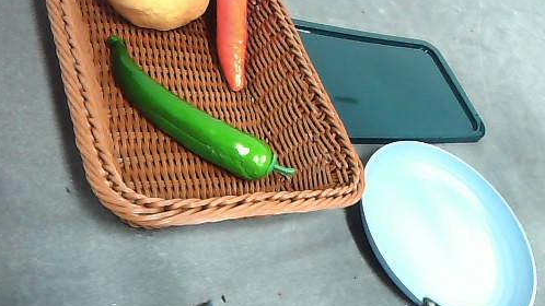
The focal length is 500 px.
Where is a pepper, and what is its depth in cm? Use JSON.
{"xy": [190, 124], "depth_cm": 35.0}
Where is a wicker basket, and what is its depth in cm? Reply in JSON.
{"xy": [320, 162], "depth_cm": 39.0}
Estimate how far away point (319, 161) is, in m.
0.390
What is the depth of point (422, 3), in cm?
72.9
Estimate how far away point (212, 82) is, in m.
0.418
